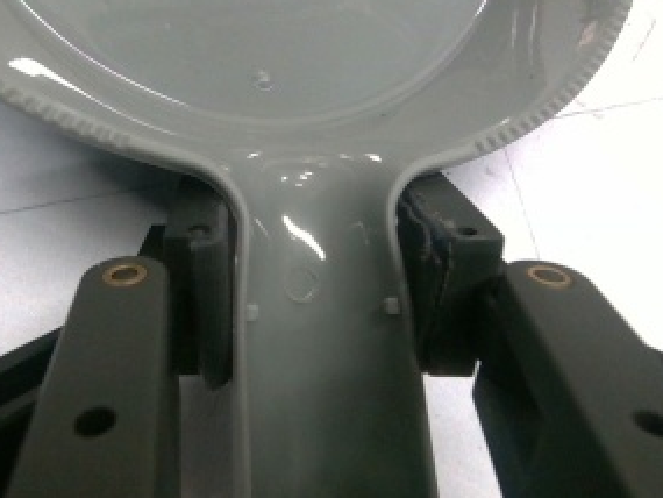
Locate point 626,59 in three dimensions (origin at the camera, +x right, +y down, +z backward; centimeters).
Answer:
(8.3, -5.4, -15.2)

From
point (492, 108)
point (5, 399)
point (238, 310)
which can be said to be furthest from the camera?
point (492, 108)

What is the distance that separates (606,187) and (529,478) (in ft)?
0.318

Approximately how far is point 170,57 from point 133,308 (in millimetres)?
64

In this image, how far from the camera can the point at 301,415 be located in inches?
3.30

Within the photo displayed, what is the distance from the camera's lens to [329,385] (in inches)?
3.38

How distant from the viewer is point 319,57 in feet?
0.387

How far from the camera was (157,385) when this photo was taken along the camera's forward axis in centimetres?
5.6

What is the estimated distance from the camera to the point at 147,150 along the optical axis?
0.087m

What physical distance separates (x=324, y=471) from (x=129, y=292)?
4.2 cm

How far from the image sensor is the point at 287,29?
0.117 m

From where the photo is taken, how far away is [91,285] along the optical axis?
0.232 ft

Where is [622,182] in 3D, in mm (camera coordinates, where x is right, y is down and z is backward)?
(77, -18, -143)

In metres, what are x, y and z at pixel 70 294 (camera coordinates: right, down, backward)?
(-0.053, 0.009, -0.097)

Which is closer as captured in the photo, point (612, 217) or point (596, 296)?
point (596, 296)

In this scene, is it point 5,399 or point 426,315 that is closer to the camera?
point 5,399

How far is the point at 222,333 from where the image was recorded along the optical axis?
0.273 ft

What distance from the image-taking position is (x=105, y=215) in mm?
101

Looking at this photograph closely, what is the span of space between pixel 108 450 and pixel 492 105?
4.04 inches

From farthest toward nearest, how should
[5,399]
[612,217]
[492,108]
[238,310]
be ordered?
[612,217]
[492,108]
[238,310]
[5,399]

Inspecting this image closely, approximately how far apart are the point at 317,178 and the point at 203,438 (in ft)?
0.189

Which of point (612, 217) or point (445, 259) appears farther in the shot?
point (612, 217)

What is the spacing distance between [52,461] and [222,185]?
0.187 ft
